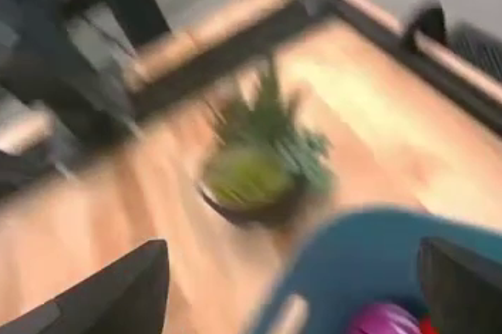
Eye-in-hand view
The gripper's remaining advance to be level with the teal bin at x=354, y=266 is 16 centimetres.
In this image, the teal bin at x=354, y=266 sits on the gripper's right.
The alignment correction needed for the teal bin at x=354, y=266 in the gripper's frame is 6 centimetres to the right and 10 centimetres down.
